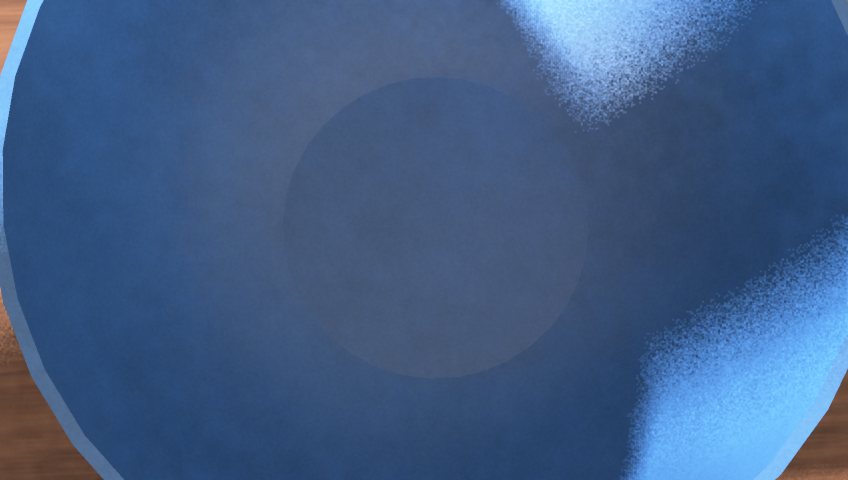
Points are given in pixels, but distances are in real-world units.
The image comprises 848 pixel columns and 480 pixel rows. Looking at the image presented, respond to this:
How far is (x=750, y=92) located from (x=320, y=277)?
112 millimetres

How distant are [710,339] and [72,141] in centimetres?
15.1

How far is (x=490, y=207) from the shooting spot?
0.442 m

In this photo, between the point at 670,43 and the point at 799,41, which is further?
the point at 670,43

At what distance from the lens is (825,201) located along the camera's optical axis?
39.2 cm

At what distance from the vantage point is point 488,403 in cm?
43.2

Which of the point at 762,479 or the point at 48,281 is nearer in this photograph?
the point at 762,479

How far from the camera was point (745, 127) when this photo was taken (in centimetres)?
41.7

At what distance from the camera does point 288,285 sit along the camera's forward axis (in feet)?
1.437

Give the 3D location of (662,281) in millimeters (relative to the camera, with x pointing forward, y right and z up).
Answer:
(430, 57, -10)

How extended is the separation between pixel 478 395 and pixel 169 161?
92 millimetres

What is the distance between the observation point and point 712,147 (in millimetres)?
425

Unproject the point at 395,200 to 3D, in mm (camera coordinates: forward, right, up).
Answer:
(442, -7, 10)

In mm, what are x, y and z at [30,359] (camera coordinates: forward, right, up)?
(364, -79, -24)

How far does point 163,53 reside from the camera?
1.379 feet

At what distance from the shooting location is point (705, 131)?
42.6cm

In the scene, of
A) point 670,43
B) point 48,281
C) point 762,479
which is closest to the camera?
point 762,479

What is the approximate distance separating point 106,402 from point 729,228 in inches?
5.83

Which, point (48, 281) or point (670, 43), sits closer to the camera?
point (48, 281)

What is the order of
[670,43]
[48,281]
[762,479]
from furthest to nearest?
[670,43] → [48,281] → [762,479]

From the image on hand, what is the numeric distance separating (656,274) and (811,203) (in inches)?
1.91

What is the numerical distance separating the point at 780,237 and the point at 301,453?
0.393 feet

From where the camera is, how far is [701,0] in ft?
1.364
